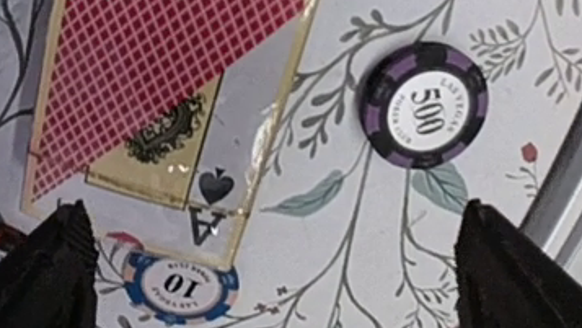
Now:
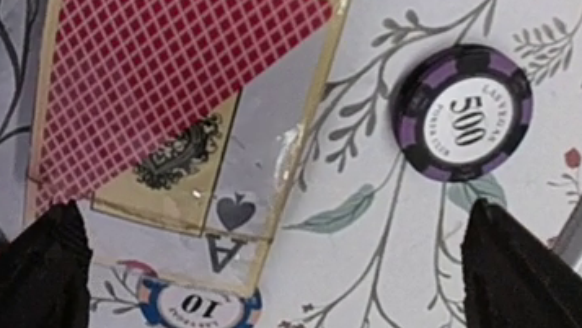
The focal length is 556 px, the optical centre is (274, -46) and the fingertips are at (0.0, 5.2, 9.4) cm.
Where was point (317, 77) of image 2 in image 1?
[289, 63]
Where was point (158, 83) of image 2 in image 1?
[150, 64]
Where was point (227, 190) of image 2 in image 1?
[208, 165]
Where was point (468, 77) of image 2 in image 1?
[427, 70]
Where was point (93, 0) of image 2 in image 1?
out of view
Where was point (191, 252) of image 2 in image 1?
[174, 224]
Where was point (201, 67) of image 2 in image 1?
[188, 51]
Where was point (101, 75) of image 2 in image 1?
[100, 57]
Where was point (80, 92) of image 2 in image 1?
[81, 72]
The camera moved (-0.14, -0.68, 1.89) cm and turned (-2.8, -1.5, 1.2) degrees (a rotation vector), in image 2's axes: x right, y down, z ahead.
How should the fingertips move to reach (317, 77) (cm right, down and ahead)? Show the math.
In image 1: (289, 63)
Lens distortion: small
Corrected for the turn = (289, 63) rotated by (2.8, 1.5, -1.2) degrees = (305, 35)
Disparity in y = 35 - 77 = -42 px
Pixels from centre = 35 - (-46) = 81 px
Depth = (focal length * move down - pixels from centre * move ahead) / disparity = (556 * (-0.68) - 81 * 1.89) / (-42) = (-378.08 - 153.09) / (-42) = -531.17 / (-42) = 12.6 cm
Right of the camera = (x - centre x) * depth / focal length = (317 - 274) * 12.6 / 556 = 1.0 cm
Down from the camera = (y - centre y) * depth / focal length = (77 - (-46)) * 12.6 / 556 = 2.8 cm
From the fingertips = (right, down, depth) - fingertips = (1.0, 2.8, 12.6) - (0.0, 5.2, 9.4) = (1.0, -2.4, 3.2) cm
If I closed now, would that point be between the fingertips? no
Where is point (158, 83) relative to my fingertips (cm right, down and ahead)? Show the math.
In image 1: (150, 64)
Lens distortion: small
Corrected for the turn = (150, 64) rotated by (2.8, 1.5, -1.2) degrees = (168, 38)
Disparity in y = 38 - 83 = -45 px
Pixels from centre = 38 - (-46) = 84 px
Depth = (focal length * move down - pixels from centre * move ahead) / disparity = (556 * (-0.68) - 84 * 1.89) / (-45) = (-378.08 - 158.76) / (-45) = -536.84 / (-45) = 11.9 cm
Right of the camera = (x - centre x) * depth / focal length = (158 - 274) * 11.9 / 556 = -2.5 cm
Down from the camera = (y - centre y) * depth / focal length = (83 - (-46)) * 11.9 / 556 = 2.8 cm
From the fingertips = (right, down, depth) - fingertips = (-2.5, 2.8, 11.9) - (0.0, 5.2, 9.4) = (-2.5, -2.4, 2.5) cm
If I closed now, would that point be between the fingertips? no
